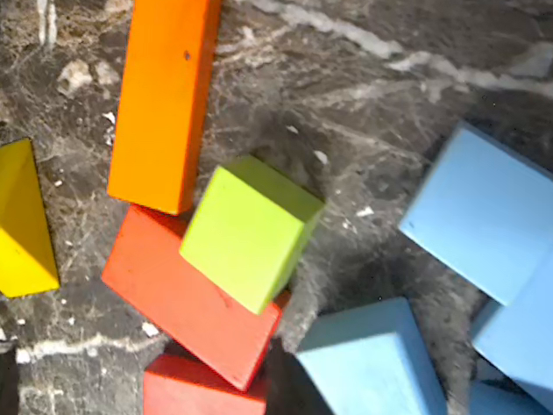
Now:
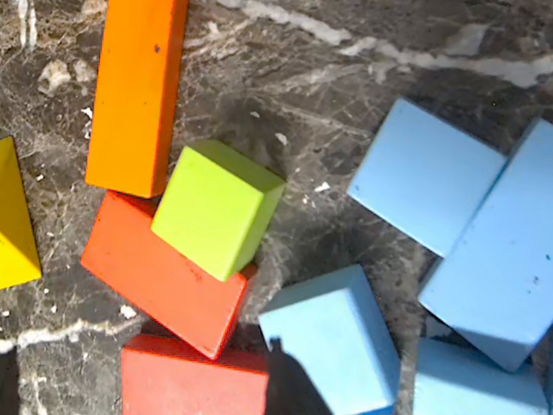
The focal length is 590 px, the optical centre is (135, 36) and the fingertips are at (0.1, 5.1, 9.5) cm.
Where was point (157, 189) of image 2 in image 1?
[185, 206]
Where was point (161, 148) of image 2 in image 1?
[190, 161]
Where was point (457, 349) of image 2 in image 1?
[513, 398]
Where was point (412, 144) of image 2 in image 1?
[474, 176]
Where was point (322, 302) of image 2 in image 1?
[368, 345]
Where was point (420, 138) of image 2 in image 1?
[482, 169]
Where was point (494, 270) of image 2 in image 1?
out of view
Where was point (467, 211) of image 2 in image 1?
[536, 254]
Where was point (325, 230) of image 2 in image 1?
[367, 258]
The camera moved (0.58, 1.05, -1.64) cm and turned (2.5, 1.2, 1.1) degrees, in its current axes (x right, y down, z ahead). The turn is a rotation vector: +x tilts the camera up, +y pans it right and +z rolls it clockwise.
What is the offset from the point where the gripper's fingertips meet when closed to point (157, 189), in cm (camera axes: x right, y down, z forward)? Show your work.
In image 1: (185, 206)
Lens distortion: small
Corrected for the turn = (185, 206) rotated by (-2.5, -1.2, -1.1) degrees = (177, 233)
Disparity in y = 233 - 189 = 44 px
Pixels from centre = 233 - 36 = 197 px
Depth = (focal length * move down - pixels from centre * move ahead) / disparity = (590 * 1.05 - 197 * (-1.64)) / 44 = (619.5 - (-323.08)) / 44 = 942.58 / 44 = 21.4 cm
Right of the camera ≈ 0.8 cm
Down from the camera ≈ 5.2 cm
From the fingertips = (right, down, depth) - fingertips = (0.8, 5.2, 21.4) - (0.1, 5.1, 9.5) = (0.7, 0.1, 11.9) cm
Between the fingers? no
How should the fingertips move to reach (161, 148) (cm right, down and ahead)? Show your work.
In image 1: (190, 161)
Lens distortion: small
Corrected for the turn = (190, 161) rotated by (-2.5, -1.2, -1.1) degrees = (181, 187)
Disparity in y = 187 - 148 = 39 px
Pixels from centre = 187 - 36 = 151 px
Depth = (focal length * move down - pixels from centre * move ahead) / disparity = (590 * 1.05 - 151 * (-1.64)) / 39 = (619.5 - (-247.64)) / 39 = 867.14 / 39 = 22.2 cm
Right of the camera ≈ 1.0 cm
Down from the camera ≈ 4.0 cm
From the fingertips = (right, down, depth) - fingertips = (1.0, 4.0, 22.2) - (0.1, 5.1, 9.5) = (0.9, -1.1, 12.7) cm
Between the fingers? no
